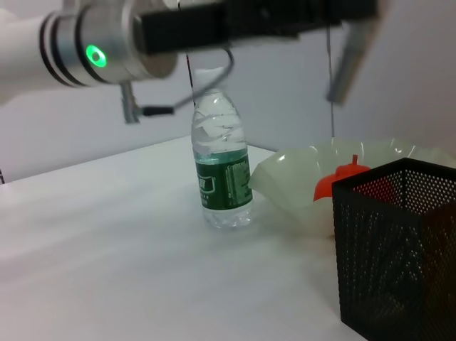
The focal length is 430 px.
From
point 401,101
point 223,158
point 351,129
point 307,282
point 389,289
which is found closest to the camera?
point 389,289

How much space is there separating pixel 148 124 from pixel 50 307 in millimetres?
563

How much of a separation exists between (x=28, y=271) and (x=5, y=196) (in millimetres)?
297

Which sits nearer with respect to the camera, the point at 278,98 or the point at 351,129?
the point at 351,129

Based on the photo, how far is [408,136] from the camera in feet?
1.739

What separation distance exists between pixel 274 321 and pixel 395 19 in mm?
372

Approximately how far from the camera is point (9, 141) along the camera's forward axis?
2.544ft

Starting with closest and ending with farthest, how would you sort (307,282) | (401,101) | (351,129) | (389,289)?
(389,289) < (307,282) < (401,101) < (351,129)

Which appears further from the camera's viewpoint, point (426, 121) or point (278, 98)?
point (278, 98)

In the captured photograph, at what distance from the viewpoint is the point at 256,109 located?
771 millimetres

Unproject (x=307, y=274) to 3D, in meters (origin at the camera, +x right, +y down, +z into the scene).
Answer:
(0.066, 0.092, 0.383)

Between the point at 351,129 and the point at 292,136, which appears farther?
the point at 292,136

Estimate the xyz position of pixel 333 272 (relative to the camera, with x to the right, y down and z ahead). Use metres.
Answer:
(0.089, 0.090, 0.383)

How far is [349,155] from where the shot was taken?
566mm

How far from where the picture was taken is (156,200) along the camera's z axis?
0.603 metres

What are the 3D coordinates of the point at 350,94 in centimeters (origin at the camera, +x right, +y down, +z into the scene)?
(15.9, -10.5, 58.5)

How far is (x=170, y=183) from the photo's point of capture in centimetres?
66.6

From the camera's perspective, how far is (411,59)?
1.639 ft

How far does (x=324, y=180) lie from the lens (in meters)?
0.457

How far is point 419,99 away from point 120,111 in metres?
0.572

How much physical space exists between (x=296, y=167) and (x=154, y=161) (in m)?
0.333

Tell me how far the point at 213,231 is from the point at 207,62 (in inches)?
18.53

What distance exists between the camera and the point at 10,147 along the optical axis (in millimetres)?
778
